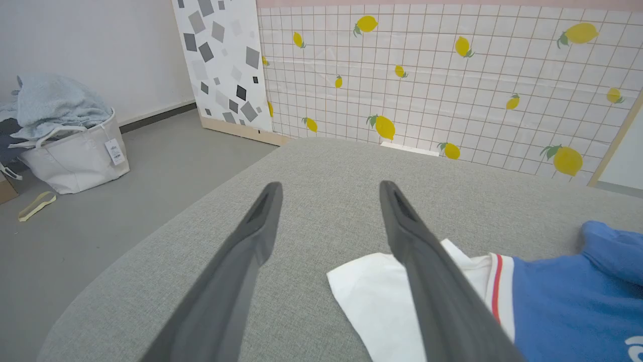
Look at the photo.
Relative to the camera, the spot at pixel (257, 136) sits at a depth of 135.7 cm.
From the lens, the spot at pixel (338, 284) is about 22.6 cm away.
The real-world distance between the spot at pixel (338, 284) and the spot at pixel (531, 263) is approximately 18.6 cm.
